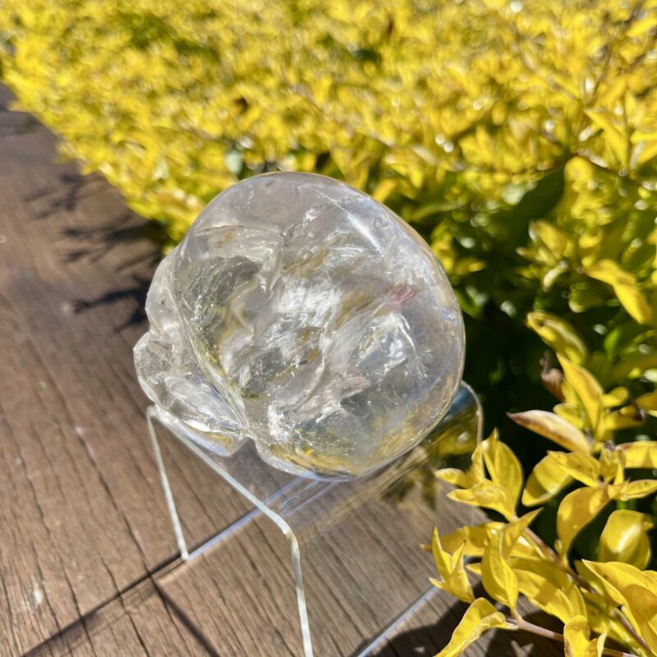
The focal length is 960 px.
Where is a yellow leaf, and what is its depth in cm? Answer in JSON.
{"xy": [482, 539], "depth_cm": 30.4}
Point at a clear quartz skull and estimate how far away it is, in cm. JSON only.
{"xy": [302, 328], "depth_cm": 29.6}
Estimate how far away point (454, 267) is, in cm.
39.9
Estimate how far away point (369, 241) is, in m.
0.289
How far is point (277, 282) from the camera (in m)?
0.300
